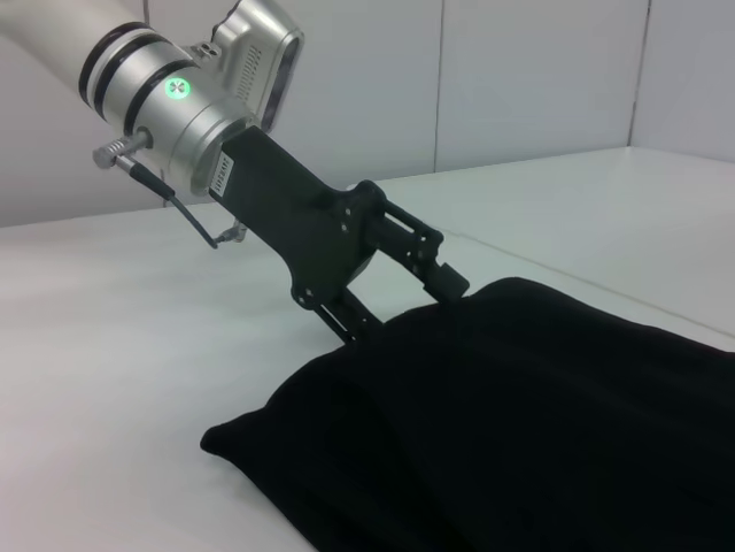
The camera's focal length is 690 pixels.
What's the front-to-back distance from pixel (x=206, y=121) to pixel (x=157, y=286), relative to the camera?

16.9 cm

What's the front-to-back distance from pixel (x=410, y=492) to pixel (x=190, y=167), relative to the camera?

8.1 cm

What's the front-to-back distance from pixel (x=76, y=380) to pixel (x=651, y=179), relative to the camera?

54.0 cm

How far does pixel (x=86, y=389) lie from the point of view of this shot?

41.0 cm

